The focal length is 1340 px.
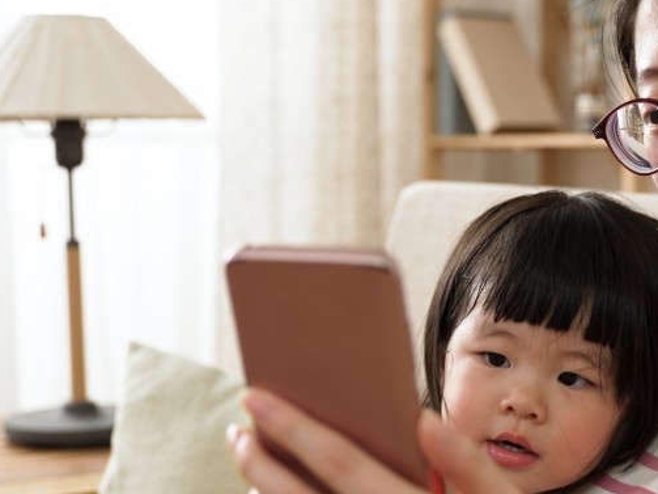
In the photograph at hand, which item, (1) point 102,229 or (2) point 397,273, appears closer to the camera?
(2) point 397,273

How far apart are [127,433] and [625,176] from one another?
1473 mm

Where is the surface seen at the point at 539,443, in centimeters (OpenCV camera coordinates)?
(17, 16, 109)

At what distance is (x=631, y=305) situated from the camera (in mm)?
1124

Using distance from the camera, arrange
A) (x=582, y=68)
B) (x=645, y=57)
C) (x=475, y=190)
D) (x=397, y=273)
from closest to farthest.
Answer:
(x=397, y=273) < (x=645, y=57) < (x=475, y=190) < (x=582, y=68)

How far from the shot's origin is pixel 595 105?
2941mm

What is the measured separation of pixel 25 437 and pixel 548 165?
1.68 metres

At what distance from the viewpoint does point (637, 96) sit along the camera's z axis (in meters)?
1.08

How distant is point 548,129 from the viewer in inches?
126

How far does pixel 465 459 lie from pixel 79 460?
1.60 m

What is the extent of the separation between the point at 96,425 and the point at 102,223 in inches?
39.5

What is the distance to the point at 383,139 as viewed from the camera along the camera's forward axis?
3.33 meters

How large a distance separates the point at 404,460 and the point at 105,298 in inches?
102

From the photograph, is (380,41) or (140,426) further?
(380,41)

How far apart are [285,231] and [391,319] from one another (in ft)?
8.62

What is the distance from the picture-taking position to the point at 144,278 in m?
3.23

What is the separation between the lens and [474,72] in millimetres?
3159

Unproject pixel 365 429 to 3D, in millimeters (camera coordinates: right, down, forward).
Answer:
(18, 89, 659)

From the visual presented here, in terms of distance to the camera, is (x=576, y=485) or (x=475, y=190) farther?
(x=475, y=190)

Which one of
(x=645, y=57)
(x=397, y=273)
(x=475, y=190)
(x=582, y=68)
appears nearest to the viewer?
(x=397, y=273)

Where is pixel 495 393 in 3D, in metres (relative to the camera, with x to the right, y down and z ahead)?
(0.14, 0.12, 1.12)

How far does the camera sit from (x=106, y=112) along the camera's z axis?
2.14m

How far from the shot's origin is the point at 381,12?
3.34 metres
